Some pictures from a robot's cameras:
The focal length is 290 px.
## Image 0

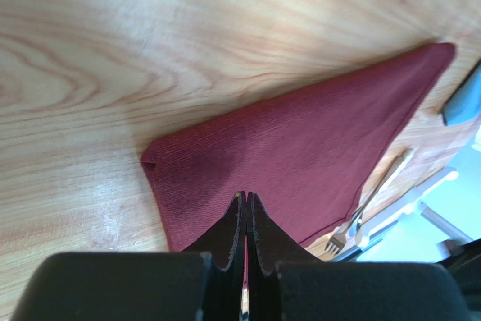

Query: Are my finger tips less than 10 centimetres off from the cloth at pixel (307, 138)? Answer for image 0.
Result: yes
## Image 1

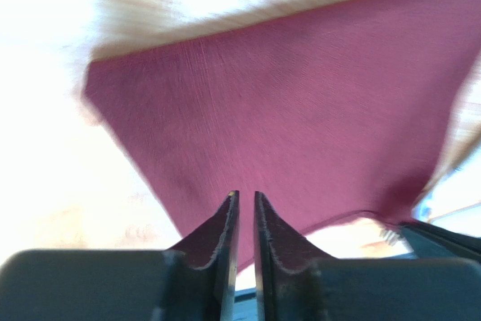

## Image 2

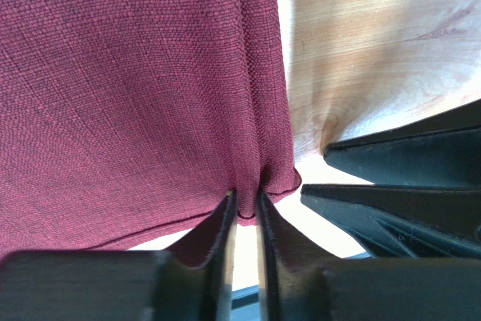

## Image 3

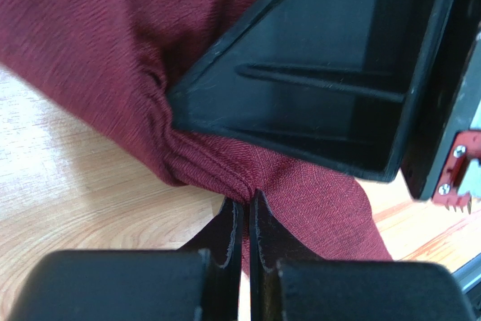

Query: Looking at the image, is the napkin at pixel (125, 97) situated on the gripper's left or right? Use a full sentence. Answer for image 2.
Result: Measured against the claw, the napkin at pixel (125, 97) lies left.
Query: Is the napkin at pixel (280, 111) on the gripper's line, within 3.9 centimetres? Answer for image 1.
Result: yes
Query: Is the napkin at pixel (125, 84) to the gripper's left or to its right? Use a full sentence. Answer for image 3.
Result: To reach the napkin at pixel (125, 84), the hand has to go left.
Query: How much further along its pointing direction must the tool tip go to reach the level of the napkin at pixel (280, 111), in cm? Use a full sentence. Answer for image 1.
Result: Projected onto the approach axis, the distance from the fingertips to the napkin at pixel (280, 111) comes to 7.8 centimetres.
